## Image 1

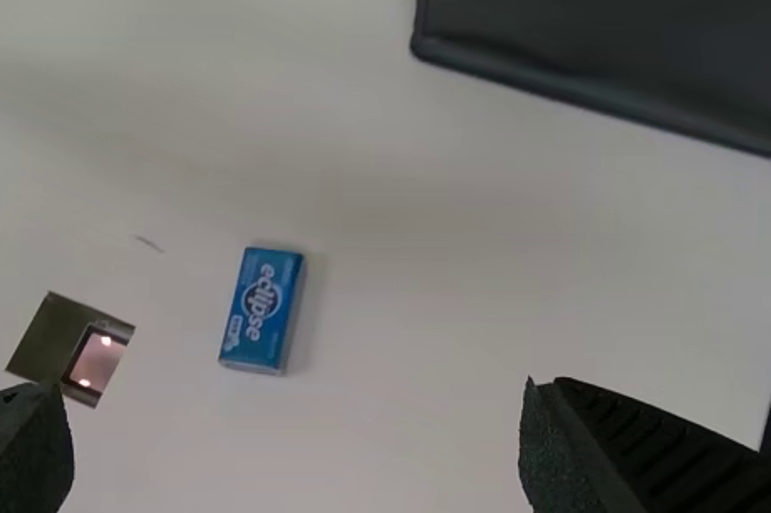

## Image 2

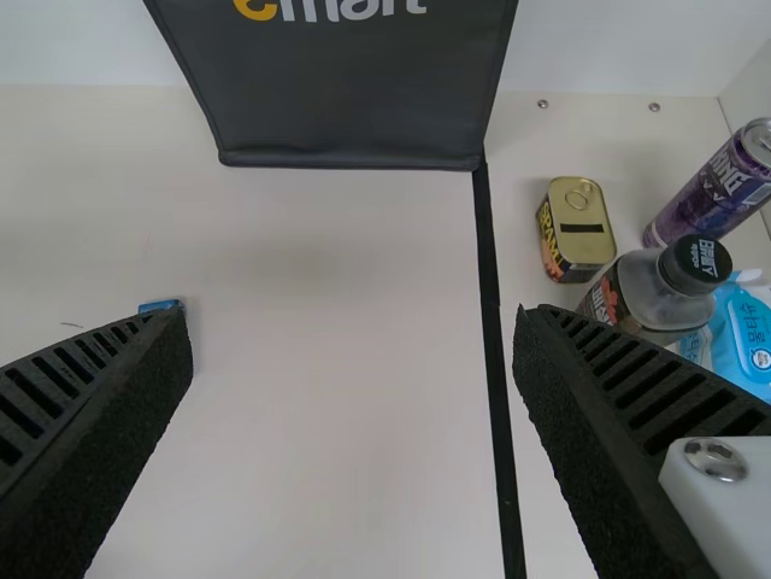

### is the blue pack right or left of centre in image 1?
left

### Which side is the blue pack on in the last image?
right

